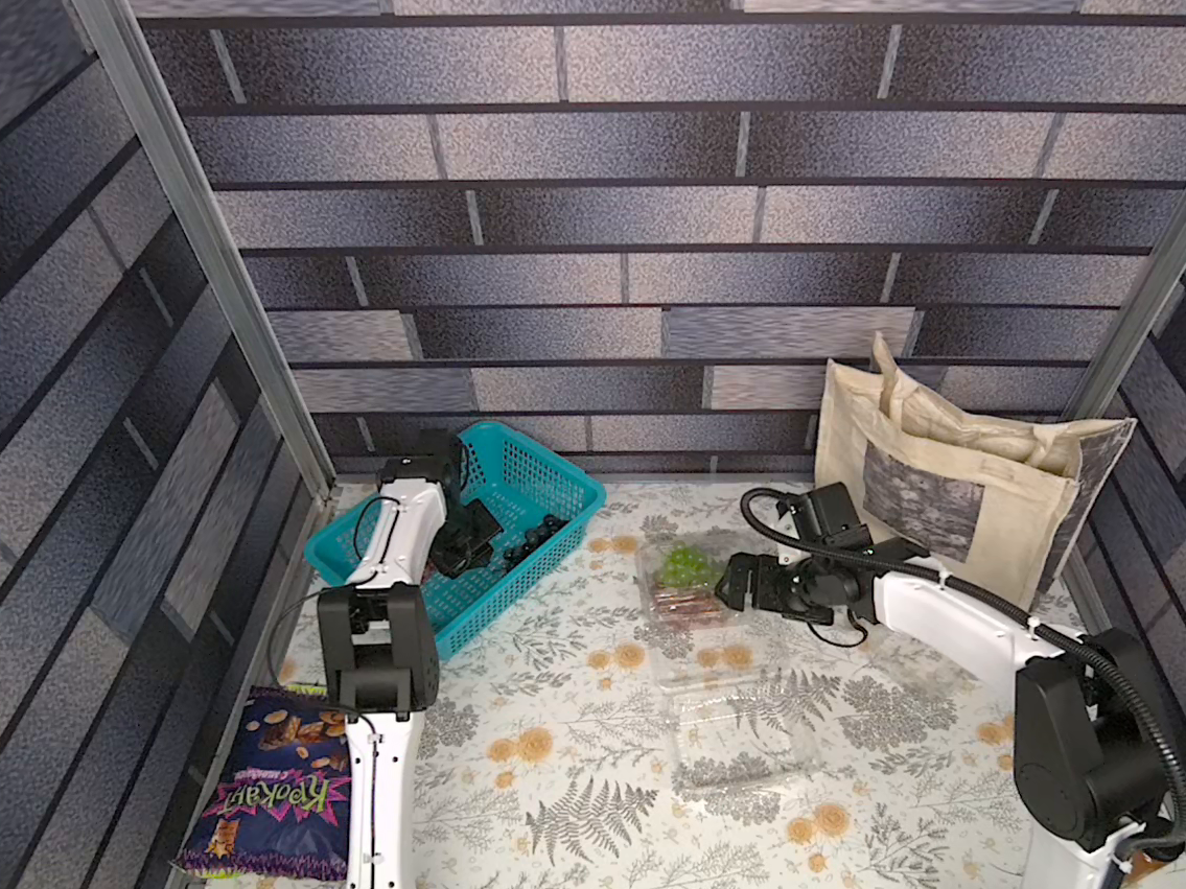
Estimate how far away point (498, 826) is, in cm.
88.3
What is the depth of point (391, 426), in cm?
120.4
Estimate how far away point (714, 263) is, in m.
1.00
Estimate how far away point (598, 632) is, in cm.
105.4
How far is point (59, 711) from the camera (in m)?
0.71
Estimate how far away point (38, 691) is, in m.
0.69
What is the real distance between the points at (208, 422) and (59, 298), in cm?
26.3
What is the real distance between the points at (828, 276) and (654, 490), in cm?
41.3
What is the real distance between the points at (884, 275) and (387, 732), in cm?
83.7
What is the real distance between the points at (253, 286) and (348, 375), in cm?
16.6
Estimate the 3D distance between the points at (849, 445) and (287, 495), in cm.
86.2
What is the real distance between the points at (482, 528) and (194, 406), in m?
0.38
